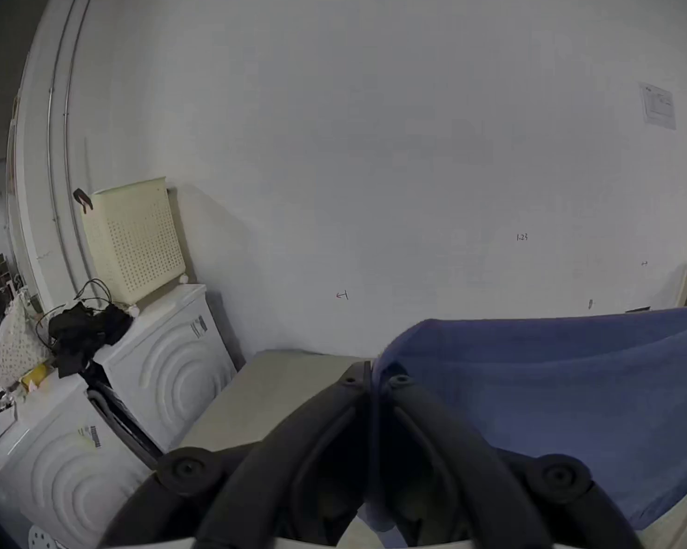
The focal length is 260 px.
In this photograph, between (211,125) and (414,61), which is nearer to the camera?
(414,61)

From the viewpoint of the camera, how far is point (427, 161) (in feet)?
2.33

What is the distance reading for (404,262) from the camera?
0.86 metres

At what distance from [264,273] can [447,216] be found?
73.5 cm

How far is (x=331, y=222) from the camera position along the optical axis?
0.88 m

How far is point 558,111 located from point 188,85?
55.95 inches

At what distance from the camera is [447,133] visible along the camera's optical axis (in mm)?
657

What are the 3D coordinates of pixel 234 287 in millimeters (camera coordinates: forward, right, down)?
(1148, -497, 63)

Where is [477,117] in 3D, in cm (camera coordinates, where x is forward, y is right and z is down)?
(60.9, 38.2, -45.9)

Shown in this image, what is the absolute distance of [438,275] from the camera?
0.84m

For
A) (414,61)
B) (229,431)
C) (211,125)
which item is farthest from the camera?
(211,125)

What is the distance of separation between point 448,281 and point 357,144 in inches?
21.20

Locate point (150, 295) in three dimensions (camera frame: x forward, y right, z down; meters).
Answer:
(0.923, -0.806, 0.101)

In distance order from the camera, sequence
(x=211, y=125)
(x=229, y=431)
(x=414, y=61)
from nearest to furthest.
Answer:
(x=414, y=61) → (x=229, y=431) → (x=211, y=125)

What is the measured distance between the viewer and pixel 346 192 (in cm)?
82.7

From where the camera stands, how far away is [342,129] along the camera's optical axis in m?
0.75

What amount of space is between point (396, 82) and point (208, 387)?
1340mm

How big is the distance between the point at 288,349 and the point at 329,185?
72.6cm

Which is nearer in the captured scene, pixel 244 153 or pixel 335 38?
pixel 335 38

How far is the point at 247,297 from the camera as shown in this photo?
1144mm

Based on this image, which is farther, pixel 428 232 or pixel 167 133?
pixel 167 133

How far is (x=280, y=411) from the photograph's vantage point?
795 millimetres

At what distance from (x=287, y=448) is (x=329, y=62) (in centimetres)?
94.3
